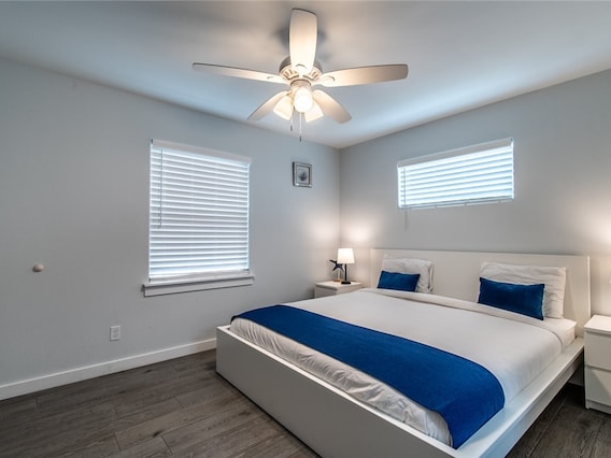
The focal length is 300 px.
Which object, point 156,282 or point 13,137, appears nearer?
point 13,137

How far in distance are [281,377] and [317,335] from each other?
14.1 inches

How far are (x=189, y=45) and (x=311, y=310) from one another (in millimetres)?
2270

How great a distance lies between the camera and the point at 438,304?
117 inches

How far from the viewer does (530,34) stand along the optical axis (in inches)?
79.4

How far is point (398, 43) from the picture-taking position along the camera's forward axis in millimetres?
2119

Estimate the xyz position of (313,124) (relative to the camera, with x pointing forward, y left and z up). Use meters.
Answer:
(3.64, -0.10, 1.25)

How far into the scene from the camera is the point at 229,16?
6.07ft

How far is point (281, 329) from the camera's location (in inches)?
88.2

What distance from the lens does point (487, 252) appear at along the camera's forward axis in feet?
10.1

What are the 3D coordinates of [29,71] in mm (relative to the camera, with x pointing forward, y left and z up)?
(2431, 2186, 1249)

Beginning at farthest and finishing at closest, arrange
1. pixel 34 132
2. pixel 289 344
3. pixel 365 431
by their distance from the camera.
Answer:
pixel 34 132 > pixel 289 344 > pixel 365 431

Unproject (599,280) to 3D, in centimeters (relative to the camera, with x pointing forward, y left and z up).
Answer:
(244, -238, -41)

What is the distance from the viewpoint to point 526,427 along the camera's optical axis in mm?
1626

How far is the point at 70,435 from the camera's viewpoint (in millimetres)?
1922

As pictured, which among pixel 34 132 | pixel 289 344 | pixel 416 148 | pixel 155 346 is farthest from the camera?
pixel 416 148

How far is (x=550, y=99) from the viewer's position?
2.72 m

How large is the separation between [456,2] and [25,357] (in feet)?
12.8

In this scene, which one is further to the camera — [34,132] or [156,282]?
[156,282]

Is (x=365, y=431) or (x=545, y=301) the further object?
(x=545, y=301)

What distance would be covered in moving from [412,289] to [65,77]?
149 inches

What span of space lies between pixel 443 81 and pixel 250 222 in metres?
2.45

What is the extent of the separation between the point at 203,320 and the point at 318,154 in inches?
107
